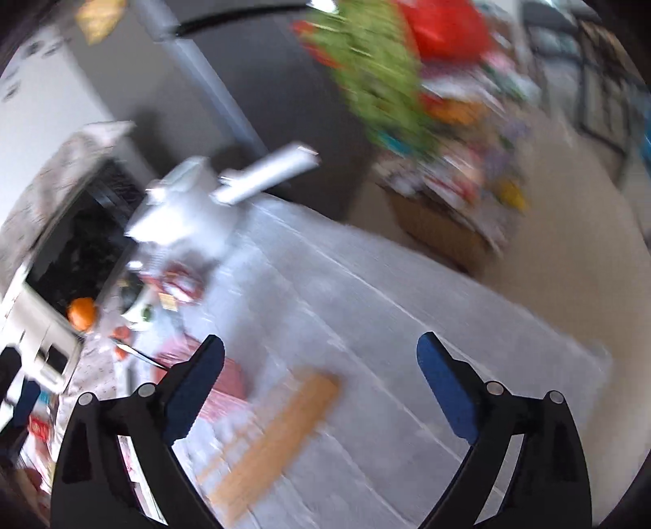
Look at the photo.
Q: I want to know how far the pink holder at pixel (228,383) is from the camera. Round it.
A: Roughly 27 cm.
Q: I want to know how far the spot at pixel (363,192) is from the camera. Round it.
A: Roughly 94 cm.
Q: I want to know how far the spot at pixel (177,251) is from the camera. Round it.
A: Roughly 42 cm.
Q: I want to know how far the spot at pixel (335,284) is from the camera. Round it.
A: Roughly 33 cm.
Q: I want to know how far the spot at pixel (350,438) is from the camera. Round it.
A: Roughly 20 cm.
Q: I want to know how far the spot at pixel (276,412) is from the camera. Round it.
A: Roughly 25 cm.
